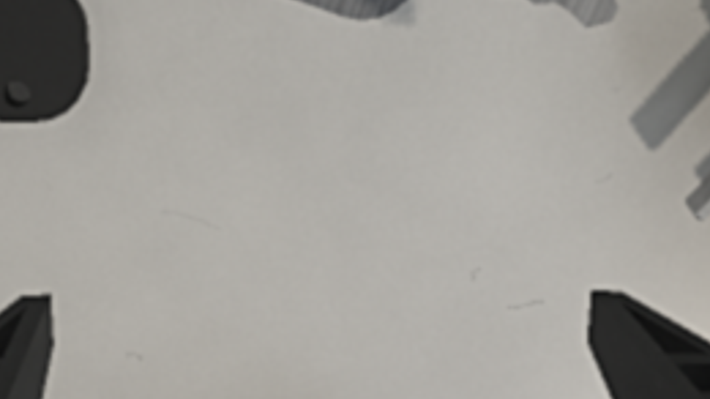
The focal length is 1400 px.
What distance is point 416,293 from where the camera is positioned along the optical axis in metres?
0.224

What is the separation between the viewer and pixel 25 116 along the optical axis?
0.681 ft

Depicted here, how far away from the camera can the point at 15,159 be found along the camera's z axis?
0.214m

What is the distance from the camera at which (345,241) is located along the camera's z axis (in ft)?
0.723

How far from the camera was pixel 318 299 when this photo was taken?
8.80 inches

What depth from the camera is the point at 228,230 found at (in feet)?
0.719
